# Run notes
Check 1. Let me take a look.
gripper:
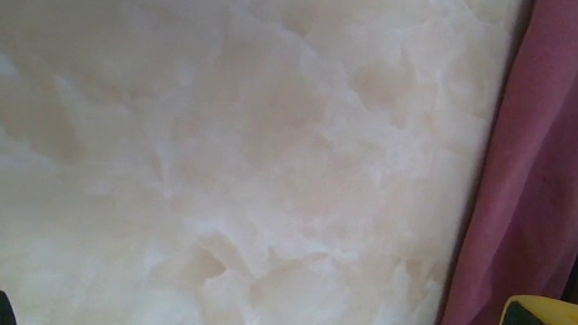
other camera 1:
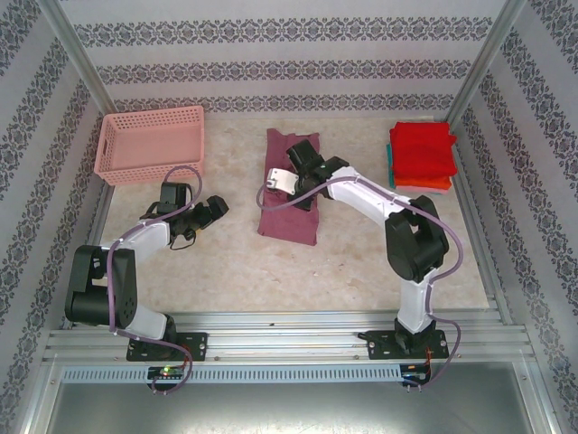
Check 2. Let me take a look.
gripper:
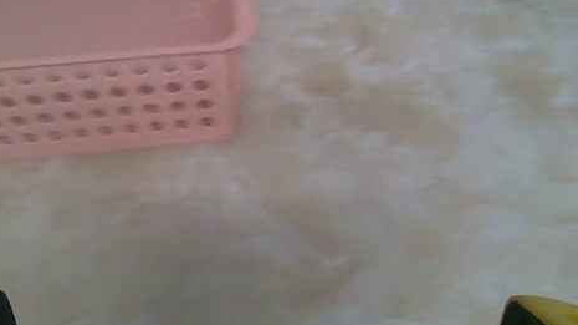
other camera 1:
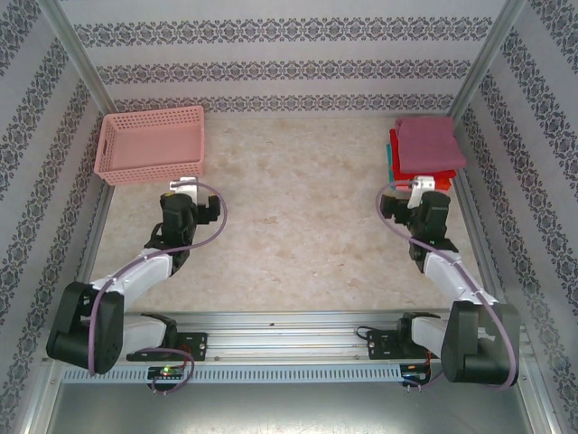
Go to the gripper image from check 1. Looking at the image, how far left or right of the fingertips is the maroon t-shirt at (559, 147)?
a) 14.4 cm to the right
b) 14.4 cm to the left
a
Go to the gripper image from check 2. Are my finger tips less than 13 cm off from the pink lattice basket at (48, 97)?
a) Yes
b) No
b
